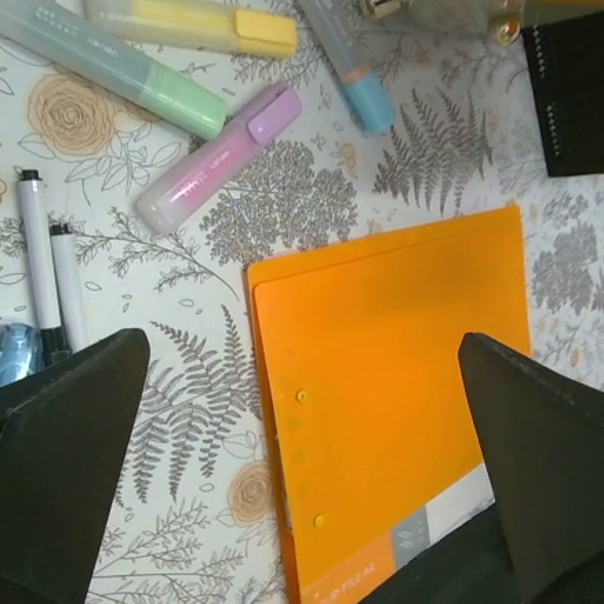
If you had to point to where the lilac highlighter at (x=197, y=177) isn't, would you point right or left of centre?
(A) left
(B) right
B

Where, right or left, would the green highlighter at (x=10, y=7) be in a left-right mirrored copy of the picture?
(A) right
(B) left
A

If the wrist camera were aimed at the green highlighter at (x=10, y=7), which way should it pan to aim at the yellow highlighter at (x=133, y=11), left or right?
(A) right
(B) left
A

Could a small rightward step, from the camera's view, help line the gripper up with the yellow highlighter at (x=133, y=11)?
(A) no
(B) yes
A

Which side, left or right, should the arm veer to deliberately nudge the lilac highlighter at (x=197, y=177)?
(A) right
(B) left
B

